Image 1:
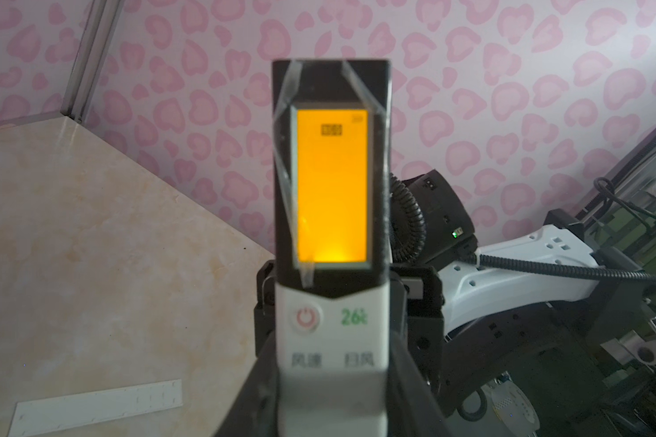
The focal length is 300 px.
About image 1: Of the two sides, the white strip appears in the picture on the left.
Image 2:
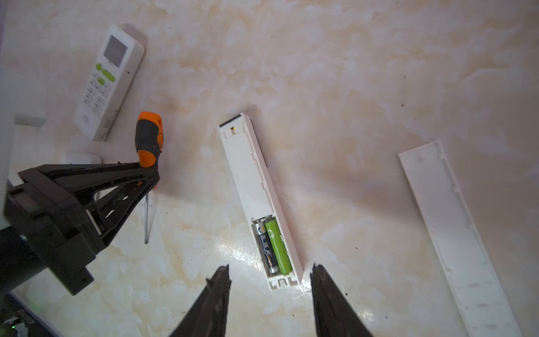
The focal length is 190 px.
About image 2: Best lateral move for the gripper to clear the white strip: left.
